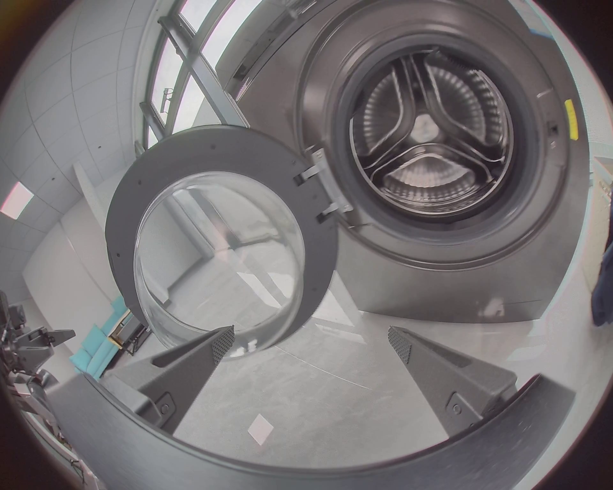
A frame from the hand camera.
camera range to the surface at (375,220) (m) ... 0.307
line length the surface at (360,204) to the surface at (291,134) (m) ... 0.184
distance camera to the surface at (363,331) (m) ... 0.504
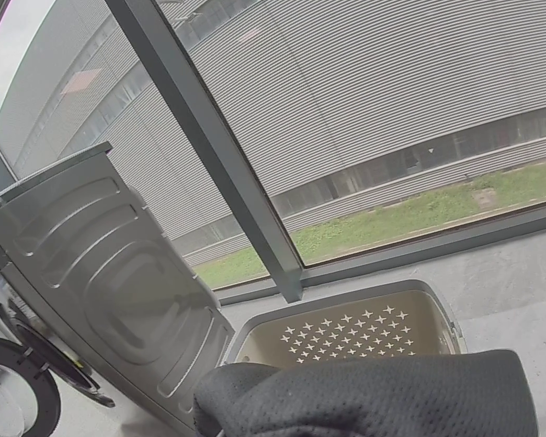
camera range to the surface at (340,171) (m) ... 0.956
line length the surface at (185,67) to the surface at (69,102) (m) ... 0.661
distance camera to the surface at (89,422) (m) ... 0.923
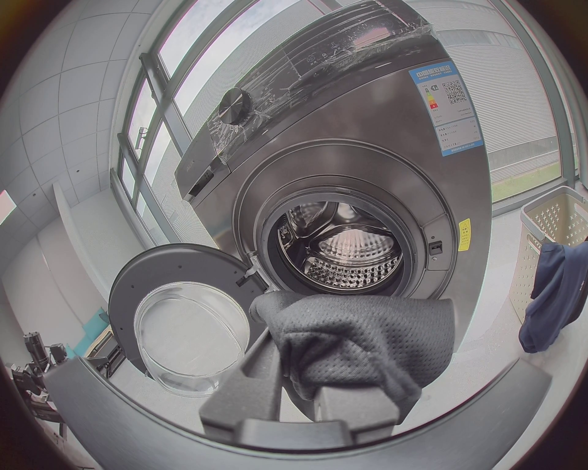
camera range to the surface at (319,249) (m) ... 0.677
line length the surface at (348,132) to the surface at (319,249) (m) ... 0.541
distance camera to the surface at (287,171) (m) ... 0.242
